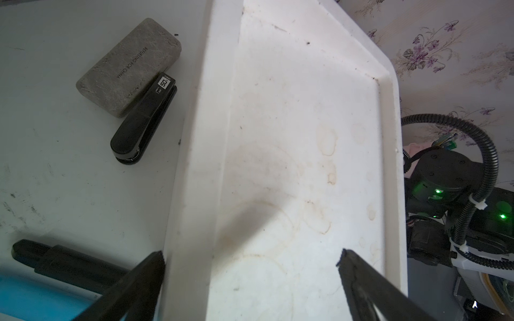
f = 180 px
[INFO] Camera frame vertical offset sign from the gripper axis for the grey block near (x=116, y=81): up
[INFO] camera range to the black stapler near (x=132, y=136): 25.2 cm
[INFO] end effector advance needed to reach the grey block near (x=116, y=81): 23.1 cm
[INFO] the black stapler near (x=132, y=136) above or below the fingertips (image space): above
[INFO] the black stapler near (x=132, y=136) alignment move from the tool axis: 16.9 cm left / 0.0 cm up
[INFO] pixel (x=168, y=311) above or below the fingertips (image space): below
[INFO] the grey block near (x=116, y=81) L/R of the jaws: left
